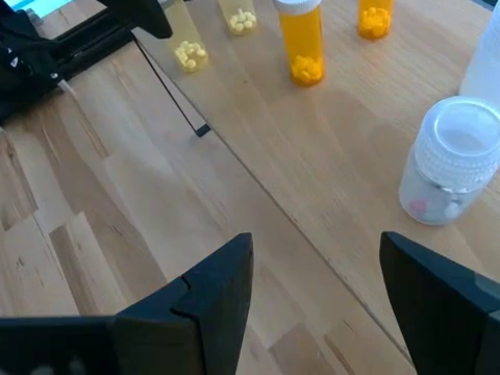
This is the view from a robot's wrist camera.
The left/right displacement of the orange bottle relative to the tool tip is 0.2 in to the left.
The forward offset of the orange bottle from the gripper's fingertips along the gripper's axis is 4.5 in.
To line the gripper up with the orange bottle in its own frame, it must move 2.6 in up.
